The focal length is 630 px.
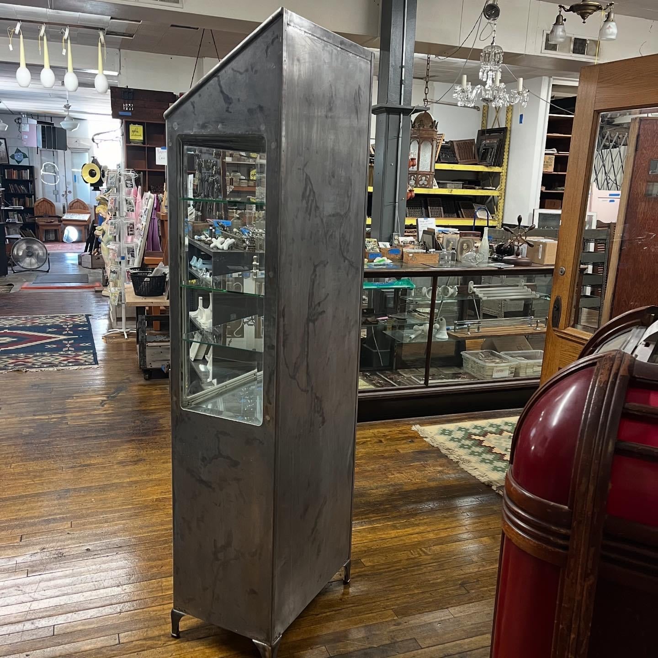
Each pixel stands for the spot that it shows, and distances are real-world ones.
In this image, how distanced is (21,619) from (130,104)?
9199 mm

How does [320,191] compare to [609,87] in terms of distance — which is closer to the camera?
[320,191]

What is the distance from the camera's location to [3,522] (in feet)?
9.48

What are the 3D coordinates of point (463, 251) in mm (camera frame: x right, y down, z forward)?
(1002, -580, 4688)

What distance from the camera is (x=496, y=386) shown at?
4.64 meters

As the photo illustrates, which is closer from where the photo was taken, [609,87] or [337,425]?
[337,425]

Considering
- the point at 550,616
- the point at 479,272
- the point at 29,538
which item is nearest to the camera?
the point at 550,616

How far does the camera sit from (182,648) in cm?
212

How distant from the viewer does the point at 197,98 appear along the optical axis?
6.03 feet

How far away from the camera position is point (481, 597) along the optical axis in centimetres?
243

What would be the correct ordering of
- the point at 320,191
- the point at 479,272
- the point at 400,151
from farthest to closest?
the point at 400,151, the point at 479,272, the point at 320,191

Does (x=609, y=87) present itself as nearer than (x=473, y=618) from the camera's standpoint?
No

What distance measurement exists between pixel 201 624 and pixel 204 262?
129 centimetres

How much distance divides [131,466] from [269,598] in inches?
69.7

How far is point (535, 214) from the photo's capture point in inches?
359

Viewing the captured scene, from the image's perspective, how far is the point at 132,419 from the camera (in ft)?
14.0

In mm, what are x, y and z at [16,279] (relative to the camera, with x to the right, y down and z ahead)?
(-5094, -801, 10266)

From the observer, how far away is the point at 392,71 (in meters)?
5.45

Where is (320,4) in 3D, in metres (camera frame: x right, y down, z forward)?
(-0.08, -3.13, 6.07)

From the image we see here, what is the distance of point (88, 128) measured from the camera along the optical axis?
1945 centimetres

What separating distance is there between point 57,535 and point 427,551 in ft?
5.36

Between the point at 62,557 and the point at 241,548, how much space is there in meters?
1.05

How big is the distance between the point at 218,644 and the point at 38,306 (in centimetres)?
693
